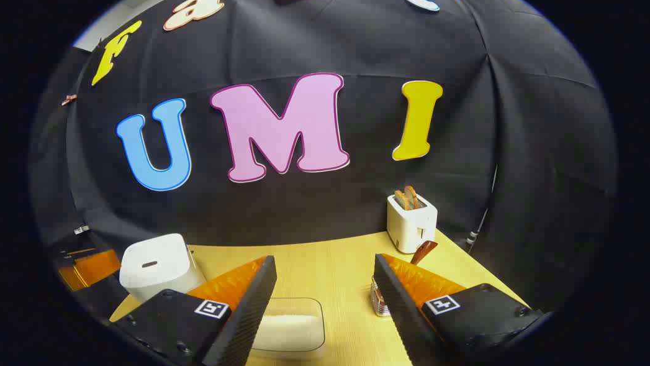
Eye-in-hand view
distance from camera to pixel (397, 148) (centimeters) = 59.7
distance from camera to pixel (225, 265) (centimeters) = 59.4
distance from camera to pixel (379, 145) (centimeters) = 57.2
